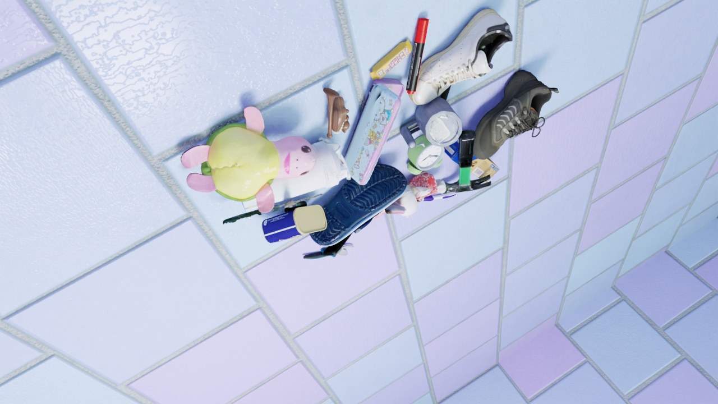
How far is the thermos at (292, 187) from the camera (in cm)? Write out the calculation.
Opposite edges: (243, 207), (341, 153)
Real size across the line of sight ≈ 22.2 cm
Size in pixels = sqrt((341 - 243)^2 + (207 - 153)^2) = 112 px
Focal length ≈ 510 px
Distance from the camera = focal length * real size / size in pixels = 510 * 22.2 / 112 = 101.1 cm
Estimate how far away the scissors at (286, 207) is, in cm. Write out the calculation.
Opposite edges: (222, 223), (322, 194)
Real size across the line of sight ≈ 21.2 cm
Size in pixels = sqrt((322 - 222)^2 + (223 - 194)^2) = 104 px
Distance from the camera = focal length * real size / size in pixels = 510 * 21.2 / 104 = 104.0 cm
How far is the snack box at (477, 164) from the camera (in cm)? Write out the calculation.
Opposite edges: (455, 142), (492, 177)
Real size across the line of sight ≈ 13.0 cm
Size in pixels = sqrt((492 - 455)^2 + (177 - 142)^2) = 51 px
Distance from the camera = focal length * real size / size in pixels = 510 * 13.0 / 51 = 130.0 cm
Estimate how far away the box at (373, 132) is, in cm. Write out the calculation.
Opposite edges: (392, 79), (354, 180)
Real size across the line of sight ≈ 22.3 cm
Size in pixels = sqrt((392 - 354)^2 + (180 - 79)^2) = 108 px
Distance from the camera = focal length * real size / size in pixels = 510 * 22.3 / 108 = 105.3 cm
